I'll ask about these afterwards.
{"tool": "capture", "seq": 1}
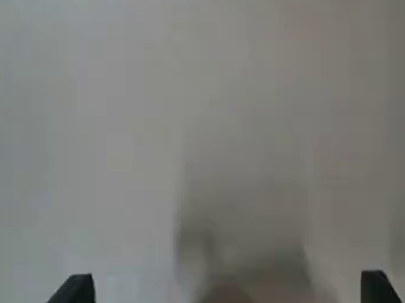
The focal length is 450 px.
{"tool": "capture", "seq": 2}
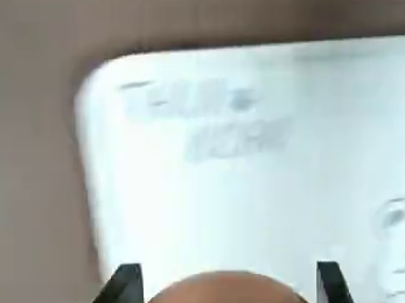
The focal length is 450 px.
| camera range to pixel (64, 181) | 290 mm |
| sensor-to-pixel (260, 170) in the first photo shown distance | 180 mm |
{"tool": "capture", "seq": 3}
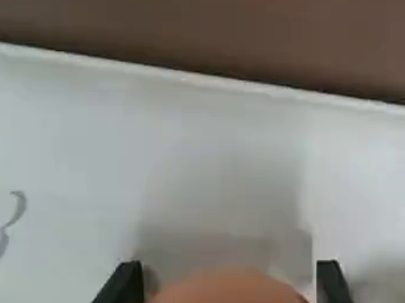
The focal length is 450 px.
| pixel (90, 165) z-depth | 157 mm |
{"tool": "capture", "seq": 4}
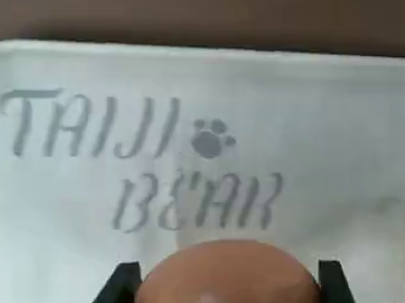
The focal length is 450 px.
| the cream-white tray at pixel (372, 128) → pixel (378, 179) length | 22 mm |
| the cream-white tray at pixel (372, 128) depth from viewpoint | 174 mm |
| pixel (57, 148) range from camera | 173 mm |
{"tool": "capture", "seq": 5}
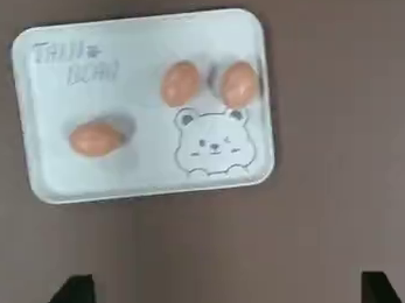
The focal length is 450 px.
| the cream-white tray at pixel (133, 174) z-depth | 594 mm |
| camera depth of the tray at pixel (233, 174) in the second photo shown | 295 mm |
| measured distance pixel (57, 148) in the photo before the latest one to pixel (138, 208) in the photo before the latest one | 37 mm |
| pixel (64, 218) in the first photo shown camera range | 198 mm |
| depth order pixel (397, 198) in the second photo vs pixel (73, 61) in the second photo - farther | pixel (397, 198) in the second photo |
